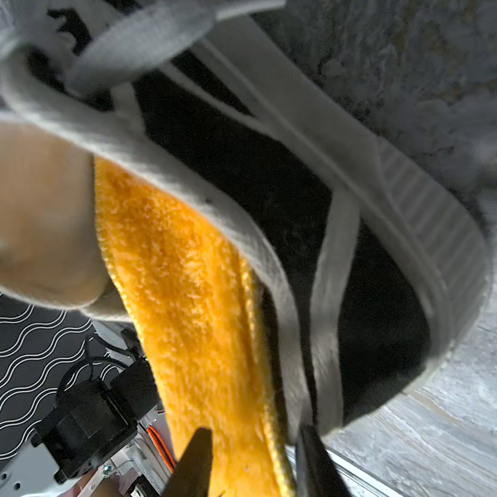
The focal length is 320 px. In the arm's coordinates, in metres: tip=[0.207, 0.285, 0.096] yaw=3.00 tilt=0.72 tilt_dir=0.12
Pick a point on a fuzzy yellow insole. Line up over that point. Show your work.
Fuzzy yellow insole: at (181, 274)
Where the gripper would land: (258, 446)
Offset right in the image ≈ -0.038 m
Offset up in the image ≈ 0.038 m
Image right, in the arm's axes = (cos(yaw), sin(yaw)) = (cos(3.00), sin(3.00)) = (-0.990, 0.141)
Image up, in the arm's axes = (-sin(yaw), cos(yaw)) = (-0.141, -0.990)
Move = offset right · image right + offset up · image up = -0.038 · (-0.990, 0.141) + 0.038 · (-0.141, -0.990) = (0.032, -0.043) m
Target = tip + move = (0.207, 0.285) + (0.032, -0.043) = (0.239, 0.242) m
Distance to move = √(0.032² + (-0.043)²) = 0.054 m
Lined up before the move (within 0.02 m)? 0.054 ≥ 0.02, so no
